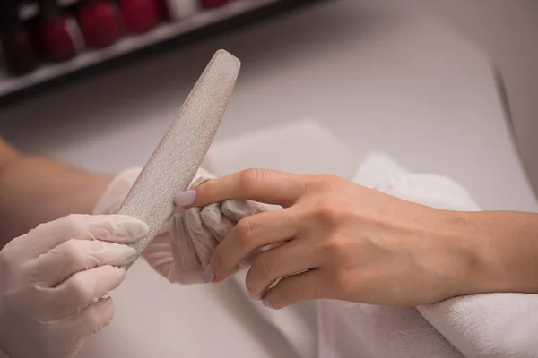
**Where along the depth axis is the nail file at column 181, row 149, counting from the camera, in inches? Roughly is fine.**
about 22 inches

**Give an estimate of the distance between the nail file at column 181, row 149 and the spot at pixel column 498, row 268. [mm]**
about 207 millimetres

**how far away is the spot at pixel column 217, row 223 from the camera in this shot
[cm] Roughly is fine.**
about 55 centimetres

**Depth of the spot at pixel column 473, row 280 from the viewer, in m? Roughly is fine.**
about 0.55 metres

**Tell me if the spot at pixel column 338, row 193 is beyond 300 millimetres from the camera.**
yes

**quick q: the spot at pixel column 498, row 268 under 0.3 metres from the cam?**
no

